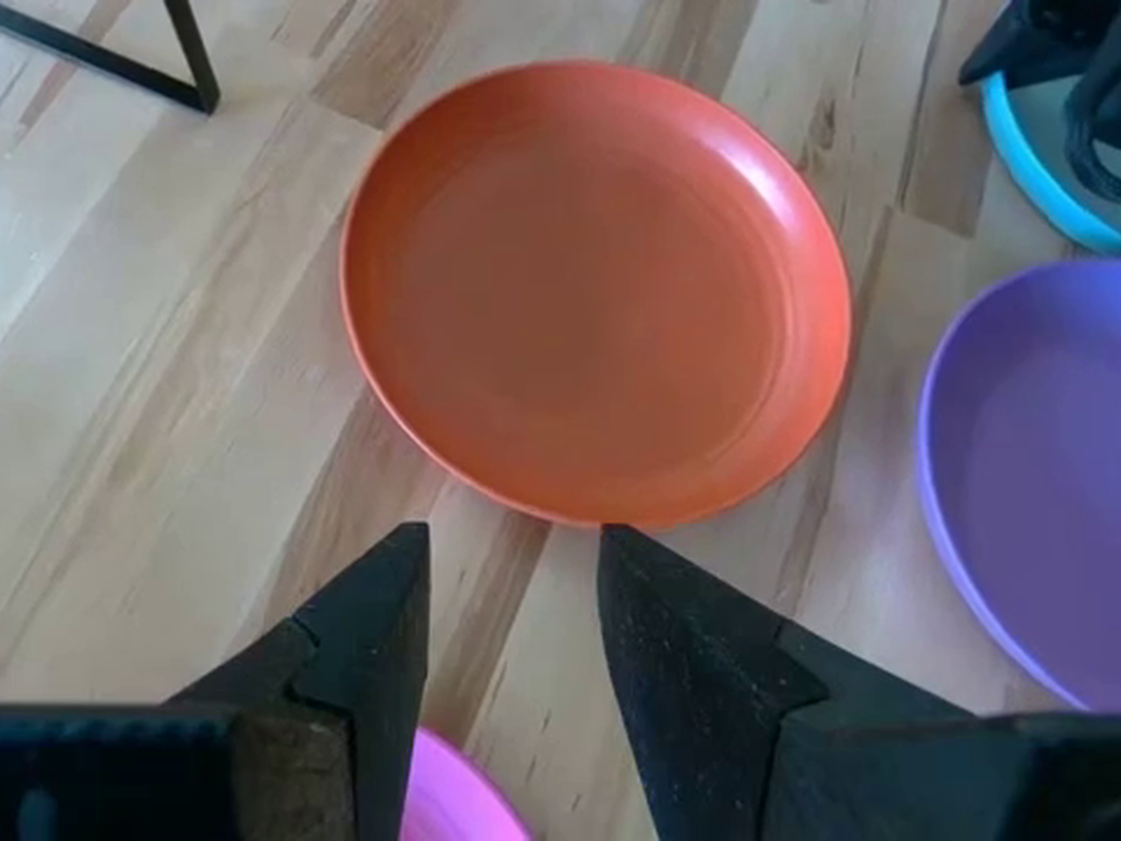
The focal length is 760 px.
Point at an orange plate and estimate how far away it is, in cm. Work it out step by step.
Position in the image: (599, 290)
Edge pixels: (342, 294), (848, 294)
Size in the image = 848 - 342 = 506 px
Physical size ≈ 19.8 cm
Distance from the camera = focal length · physical size / size in the image = 760 · 19.8 / 506 = 29.7 cm
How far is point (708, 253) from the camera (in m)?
0.323
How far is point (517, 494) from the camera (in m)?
0.269
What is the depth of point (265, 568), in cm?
27.5
